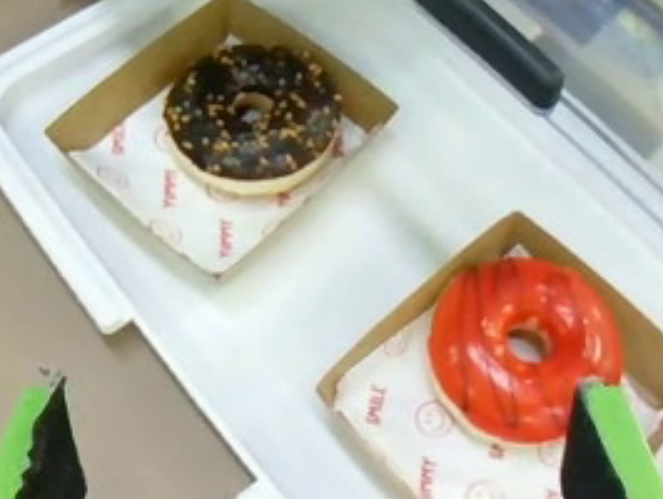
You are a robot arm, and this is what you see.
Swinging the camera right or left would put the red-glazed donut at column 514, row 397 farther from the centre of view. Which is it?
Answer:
left
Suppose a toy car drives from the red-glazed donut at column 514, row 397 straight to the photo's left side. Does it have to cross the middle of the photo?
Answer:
yes
